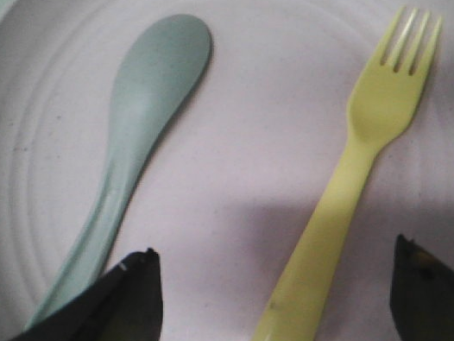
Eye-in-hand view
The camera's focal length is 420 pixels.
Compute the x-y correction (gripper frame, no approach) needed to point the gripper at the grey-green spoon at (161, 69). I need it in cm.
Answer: Left: 4.6 cm / up: 4.6 cm
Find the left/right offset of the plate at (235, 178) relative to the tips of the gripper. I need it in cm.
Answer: Left: 1.6 cm
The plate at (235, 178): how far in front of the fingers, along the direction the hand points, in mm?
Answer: 66 mm
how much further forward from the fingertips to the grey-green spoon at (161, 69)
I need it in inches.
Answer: 3.1 in
